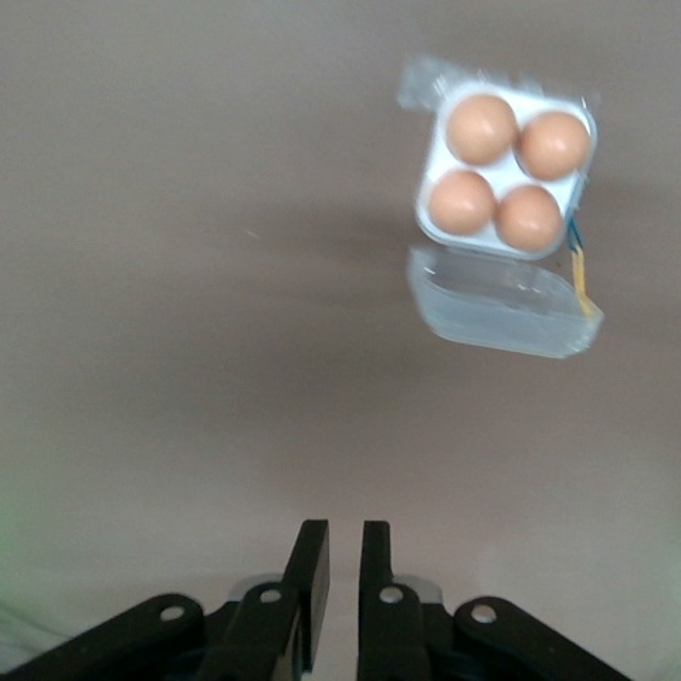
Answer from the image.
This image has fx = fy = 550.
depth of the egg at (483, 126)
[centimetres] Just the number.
32.0

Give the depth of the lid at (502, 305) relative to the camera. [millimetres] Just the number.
421

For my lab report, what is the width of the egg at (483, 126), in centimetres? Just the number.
4.1

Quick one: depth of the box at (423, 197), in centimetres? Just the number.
37.0

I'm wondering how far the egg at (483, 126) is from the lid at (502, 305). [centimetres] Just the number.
14.4

